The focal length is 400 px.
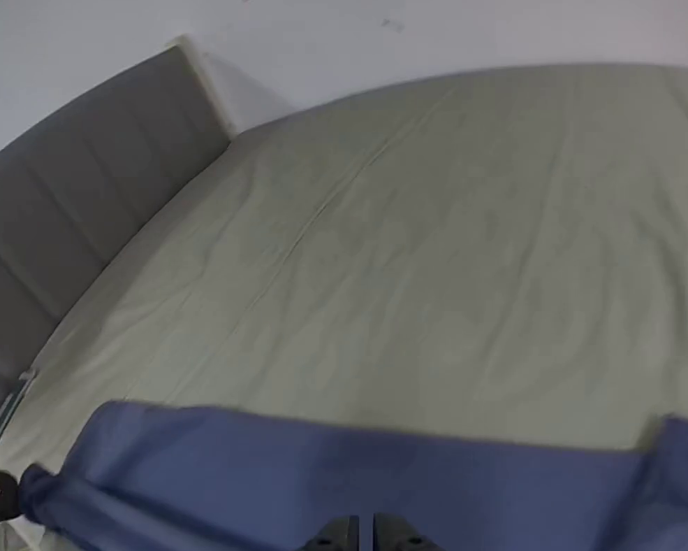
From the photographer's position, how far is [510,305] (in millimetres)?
292

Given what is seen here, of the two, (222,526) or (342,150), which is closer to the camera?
(222,526)

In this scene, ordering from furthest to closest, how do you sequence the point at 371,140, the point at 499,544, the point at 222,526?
the point at 371,140, the point at 222,526, the point at 499,544

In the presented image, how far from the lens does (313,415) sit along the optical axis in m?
0.278

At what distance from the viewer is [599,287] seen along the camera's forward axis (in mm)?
271

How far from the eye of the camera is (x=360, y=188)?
21.11 inches

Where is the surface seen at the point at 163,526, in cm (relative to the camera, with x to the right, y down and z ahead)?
(-13.8, 17.9, 23.4)

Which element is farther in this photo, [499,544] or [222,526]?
[222,526]

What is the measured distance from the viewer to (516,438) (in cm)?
20.9

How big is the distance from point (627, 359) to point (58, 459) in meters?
0.565

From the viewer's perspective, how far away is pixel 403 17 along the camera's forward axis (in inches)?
35.07

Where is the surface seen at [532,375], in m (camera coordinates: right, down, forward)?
(0.126, 0.063, 0.238)

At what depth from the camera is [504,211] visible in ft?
1.269

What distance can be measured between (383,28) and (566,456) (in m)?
1.055

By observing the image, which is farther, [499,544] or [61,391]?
[61,391]

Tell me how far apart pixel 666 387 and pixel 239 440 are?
0.307 meters

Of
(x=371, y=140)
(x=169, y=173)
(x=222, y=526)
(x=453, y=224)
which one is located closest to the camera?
(x=222, y=526)

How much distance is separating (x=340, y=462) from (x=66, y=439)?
365 mm

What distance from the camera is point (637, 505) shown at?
144 mm

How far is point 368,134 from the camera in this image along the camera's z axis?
2.326 feet

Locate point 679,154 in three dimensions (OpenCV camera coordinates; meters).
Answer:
(0.414, -0.179, 0.375)

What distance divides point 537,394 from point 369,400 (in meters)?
0.117

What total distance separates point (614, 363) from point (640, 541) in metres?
0.121
